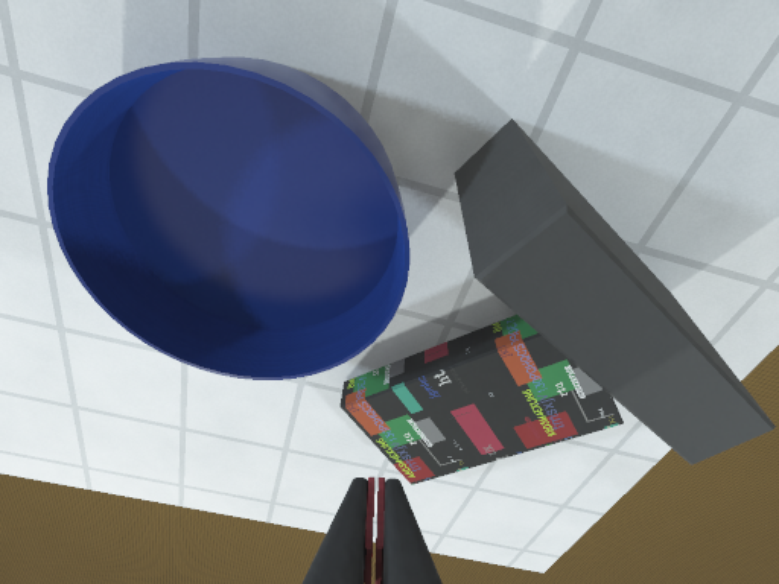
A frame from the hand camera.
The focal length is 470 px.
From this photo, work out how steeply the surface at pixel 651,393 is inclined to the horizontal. approximately 0 degrees
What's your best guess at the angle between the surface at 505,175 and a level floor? approximately 90 degrees
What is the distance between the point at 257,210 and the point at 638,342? approximately 10.2 cm
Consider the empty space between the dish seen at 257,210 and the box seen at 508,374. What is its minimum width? approximately 3.0 cm
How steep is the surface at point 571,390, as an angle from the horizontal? approximately 0 degrees
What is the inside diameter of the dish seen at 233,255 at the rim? approximately 8.7 cm
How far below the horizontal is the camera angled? approximately 55 degrees
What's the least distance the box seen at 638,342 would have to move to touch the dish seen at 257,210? approximately 1.3 cm
